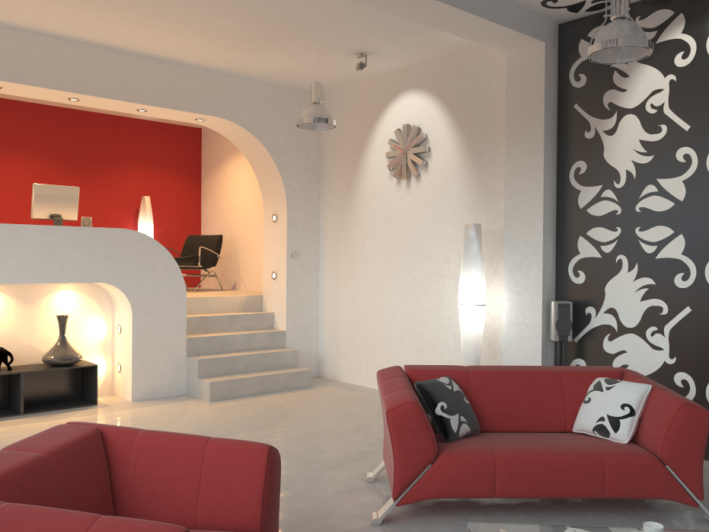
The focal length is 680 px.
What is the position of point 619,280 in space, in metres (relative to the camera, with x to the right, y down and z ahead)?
(2.13, 0.11, 5.46)

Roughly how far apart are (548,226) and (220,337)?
3.72 meters

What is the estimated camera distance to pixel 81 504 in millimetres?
2465

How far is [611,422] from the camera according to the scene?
399 centimetres

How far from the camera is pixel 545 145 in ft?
18.9

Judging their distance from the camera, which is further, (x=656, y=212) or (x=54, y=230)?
(x=54, y=230)

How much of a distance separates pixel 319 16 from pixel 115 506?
14.3 ft

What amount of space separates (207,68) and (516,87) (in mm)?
3340

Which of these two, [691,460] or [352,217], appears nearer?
[691,460]

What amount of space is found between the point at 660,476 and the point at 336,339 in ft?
15.8

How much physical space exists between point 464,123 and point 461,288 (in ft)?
5.63

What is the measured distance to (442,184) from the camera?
687 centimetres

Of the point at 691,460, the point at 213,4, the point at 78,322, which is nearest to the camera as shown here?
the point at 691,460

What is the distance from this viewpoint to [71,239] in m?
6.38

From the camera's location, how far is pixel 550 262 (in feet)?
19.2

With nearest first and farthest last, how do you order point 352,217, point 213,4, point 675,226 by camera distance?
point 675,226
point 213,4
point 352,217

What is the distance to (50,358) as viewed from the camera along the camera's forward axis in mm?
6389

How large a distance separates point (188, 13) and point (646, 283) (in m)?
4.33

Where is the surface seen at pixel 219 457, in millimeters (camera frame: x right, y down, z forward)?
(-542, 770, 2710)

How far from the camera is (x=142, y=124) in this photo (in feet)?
32.7

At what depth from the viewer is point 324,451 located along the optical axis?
5.07 meters

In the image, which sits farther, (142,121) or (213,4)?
(142,121)

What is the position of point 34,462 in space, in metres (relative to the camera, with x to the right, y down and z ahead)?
(-1.12, 0.68, 2.35)
